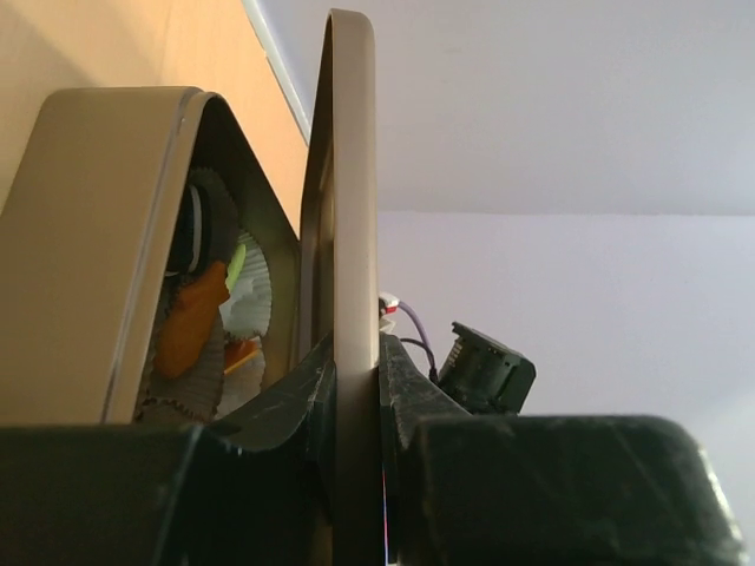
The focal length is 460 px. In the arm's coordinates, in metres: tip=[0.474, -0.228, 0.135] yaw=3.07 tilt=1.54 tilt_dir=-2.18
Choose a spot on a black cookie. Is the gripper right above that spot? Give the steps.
Black cookie: at (185, 236)
Going straight down, the gripper lands at: (15, 342)
Offset right in the picture ≈ 0.061 m
Offset up in the picture ≈ 0.054 m
Picture right, in the arm's axes = (cos(yaw), sin(yaw)) = (cos(3.07), sin(3.07)) = (-0.997, 0.072)
Picture up, in the arm's axes = (-sin(yaw), cos(yaw)) = (-0.072, -0.997)
Move = offset right * picture right + offset up * picture up = 0.061 * (-0.997, 0.072) + 0.054 * (-0.072, -0.997) = (-0.065, -0.049) m
Goal = tip + move = (0.474, -0.228) + (-0.065, -0.049) = (0.409, -0.277) m
Length of the move = sqrt((-0.065)^2 + (-0.049)^2) = 0.081 m
Lined up (within 0.02 m)? 0.081 >= 0.02, so no
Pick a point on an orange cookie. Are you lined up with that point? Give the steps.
Orange cookie: at (190, 324)
Going straight down, the gripper lands at: (15, 342)
Offset right in the picture ≈ 0.078 m
Offset up in the picture ≈ 0.012 m
Picture right, in the arm's axes = (cos(yaw), sin(yaw)) = (cos(3.07), sin(3.07)) = (-0.997, 0.072)
Picture up, in the arm's axes = (-sin(yaw), cos(yaw)) = (-0.072, -0.997)
Move = offset right * picture right + offset up * picture up = 0.078 * (-0.997, 0.072) + 0.012 * (-0.072, -0.997) = (-0.079, -0.006) m
Goal = tip + move = (0.474, -0.228) + (-0.079, -0.006) = (0.395, -0.234) m
Length of the move = sqrt((-0.079)^2 + (-0.006)^2) = 0.079 m
Lined up (within 0.02 m)? 0.079 >= 0.02, so no
